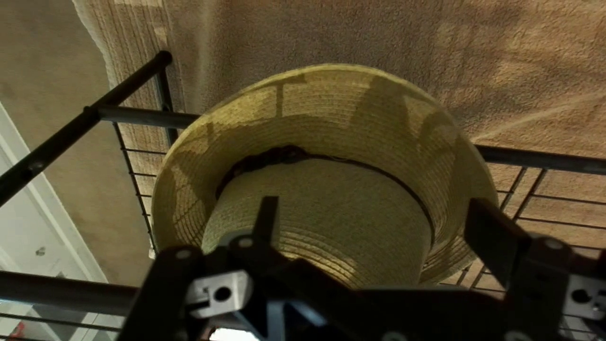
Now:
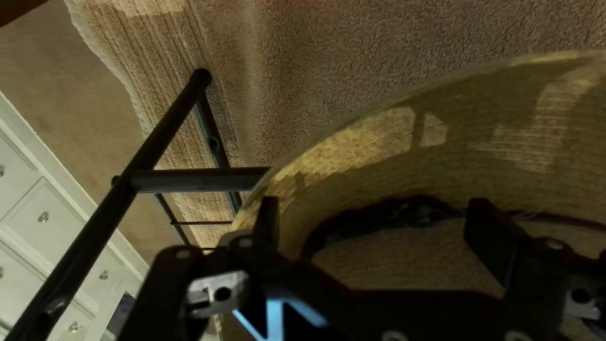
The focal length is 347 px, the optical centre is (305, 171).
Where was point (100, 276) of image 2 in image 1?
[38, 252]
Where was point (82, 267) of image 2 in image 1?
[57, 150]
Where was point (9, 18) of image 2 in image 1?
out of view
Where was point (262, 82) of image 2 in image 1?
[210, 68]
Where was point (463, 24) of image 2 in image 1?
[350, 51]
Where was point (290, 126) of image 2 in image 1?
hidden
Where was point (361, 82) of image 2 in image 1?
hidden
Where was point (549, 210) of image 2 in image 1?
[355, 159]
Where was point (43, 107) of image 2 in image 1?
[11, 73]
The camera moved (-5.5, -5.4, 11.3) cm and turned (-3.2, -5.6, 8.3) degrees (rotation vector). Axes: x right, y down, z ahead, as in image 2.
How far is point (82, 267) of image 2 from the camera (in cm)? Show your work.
In image 1: (57, 150)
Lens distortion: small
With the camera's turn undone = (57, 150) rotated by (3.2, 5.6, -8.3) degrees = (103, 164)
Disparity in y = 164 − 267 = -103 px
Pixels from centre = 164 − 171 = -7 px
Depth = (focal length × move down − pixels from centre × move ahead) / disparity = (347 × (-5.4) − (-7) × 11.3) / (-103) = (-1873.8 − (-79.1)) / (-103) = -1794.7 / (-103) = 17.4 cm
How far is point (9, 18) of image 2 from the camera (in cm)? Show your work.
In image 1: out of view, so can't triangulate
Depth by eye ≈ 82.4 cm
